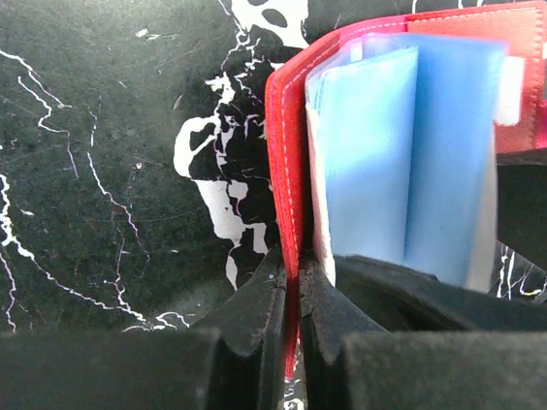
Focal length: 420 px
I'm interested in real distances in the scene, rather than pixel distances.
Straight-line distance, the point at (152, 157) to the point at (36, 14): 2 inches.
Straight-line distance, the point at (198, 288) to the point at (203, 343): 5 inches.
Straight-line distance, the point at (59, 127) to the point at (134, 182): 1 inch.
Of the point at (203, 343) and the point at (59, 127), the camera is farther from the point at (59, 127).
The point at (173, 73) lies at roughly 5 inches from the camera.
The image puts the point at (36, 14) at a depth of 4 inches.
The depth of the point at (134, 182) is 5 inches.
